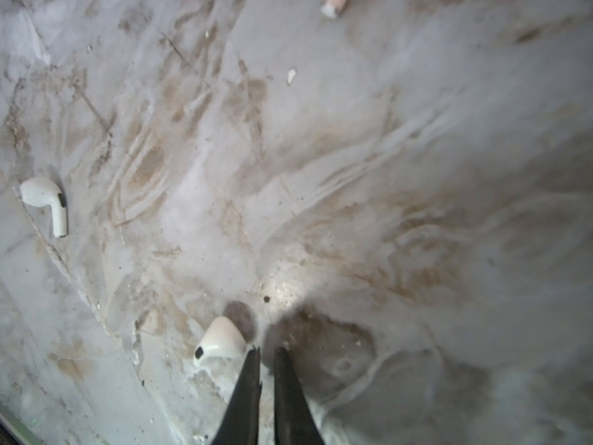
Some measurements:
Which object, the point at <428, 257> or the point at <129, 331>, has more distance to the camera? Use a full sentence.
From the camera's viewpoint, the farther of the point at <428, 257> and the point at <129, 331> is the point at <129, 331>.
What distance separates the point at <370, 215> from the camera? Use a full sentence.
The point at <370, 215> lies at roughly 78 millimetres from the camera.
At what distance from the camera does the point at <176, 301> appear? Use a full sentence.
Along the camera's viewing axis, the point at <176, 301> is 112 millimetres out.
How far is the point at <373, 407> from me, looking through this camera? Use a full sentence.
Seen from the camera, the point at <373, 407> lies at a depth of 88 millimetres.
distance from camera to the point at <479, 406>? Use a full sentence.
The distance from the camera to the point at <479, 406> is 78 millimetres.
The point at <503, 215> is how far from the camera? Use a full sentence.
The camera sees the point at <503, 215> at a depth of 68 millimetres.
